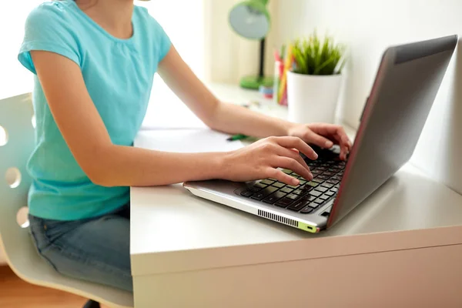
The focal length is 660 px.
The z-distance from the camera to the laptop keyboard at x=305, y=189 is 40.8 inches.
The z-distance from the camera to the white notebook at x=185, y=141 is 51.6 inches.
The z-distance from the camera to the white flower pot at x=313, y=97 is 56.5 inches.
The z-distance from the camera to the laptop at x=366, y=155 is 35.8 inches.
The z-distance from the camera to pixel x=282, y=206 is 38.1 inches.
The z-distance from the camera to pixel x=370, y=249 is 37.4 inches.
